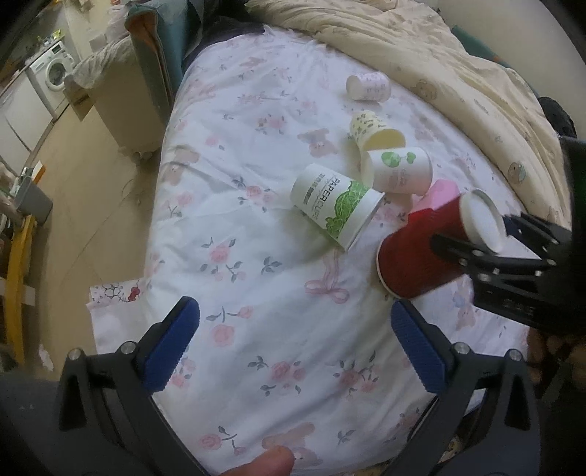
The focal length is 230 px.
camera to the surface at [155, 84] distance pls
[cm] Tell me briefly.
Along the camera's viewing axis, the surface at [155, 84] is 31.8 cm out.
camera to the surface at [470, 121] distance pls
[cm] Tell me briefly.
Along the camera's viewing axis, the surface at [470, 121] is 33.5 cm out.
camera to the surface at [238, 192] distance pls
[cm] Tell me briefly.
Along the camera's viewing axis, the surface at [238, 192] is 25.8 cm out.
